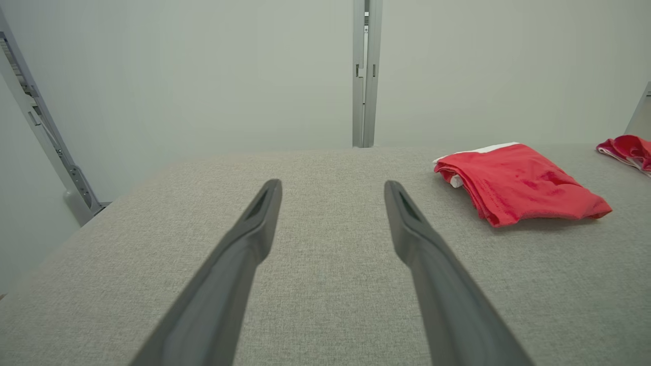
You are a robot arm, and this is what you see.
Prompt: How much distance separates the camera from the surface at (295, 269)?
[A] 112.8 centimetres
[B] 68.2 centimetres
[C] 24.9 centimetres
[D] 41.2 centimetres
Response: C

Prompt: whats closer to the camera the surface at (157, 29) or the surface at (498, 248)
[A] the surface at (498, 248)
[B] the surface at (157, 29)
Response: A

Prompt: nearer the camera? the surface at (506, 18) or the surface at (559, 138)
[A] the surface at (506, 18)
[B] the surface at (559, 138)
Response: A

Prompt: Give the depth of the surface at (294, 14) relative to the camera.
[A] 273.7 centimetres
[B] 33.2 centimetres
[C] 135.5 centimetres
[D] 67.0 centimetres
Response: D

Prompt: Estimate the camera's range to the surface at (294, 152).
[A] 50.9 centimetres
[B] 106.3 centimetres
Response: A

